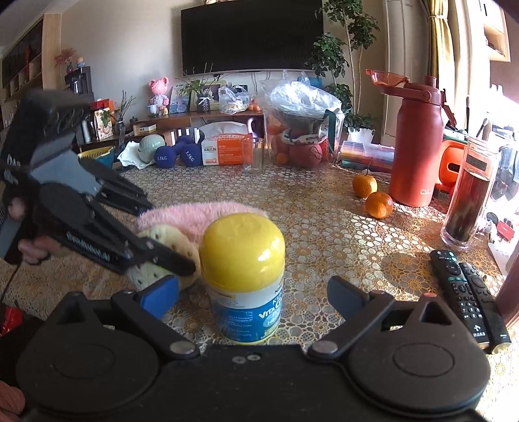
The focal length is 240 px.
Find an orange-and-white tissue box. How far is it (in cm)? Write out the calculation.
Position in the image: (222, 150)
Endpoints: (226, 133), (227, 164)
Size in the image = √((227 − 226)² + (164 − 133)²) = 31 px
Real size ≈ 7.9 cm
Distance from the camera = focal length × real size ÷ size in the image = 240 × 7.9 ÷ 31 = 61.2 cm
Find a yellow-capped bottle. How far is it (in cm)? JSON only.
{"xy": [242, 248], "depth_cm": 14.7}
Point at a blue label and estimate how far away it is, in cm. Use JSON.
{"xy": [242, 326], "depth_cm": 17.0}
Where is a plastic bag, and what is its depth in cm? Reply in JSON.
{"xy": [235, 100], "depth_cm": 157.0}
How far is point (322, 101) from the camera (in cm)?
51.8
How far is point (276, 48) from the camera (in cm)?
153.2
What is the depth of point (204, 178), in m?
0.537
